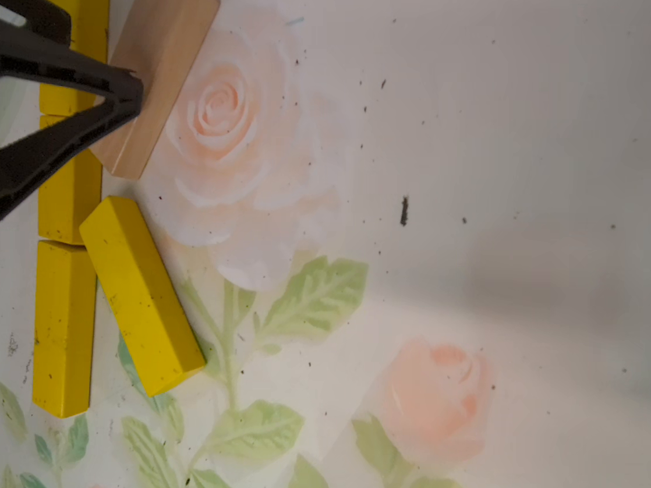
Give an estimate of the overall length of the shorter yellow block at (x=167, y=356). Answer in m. About 0.094 metres.
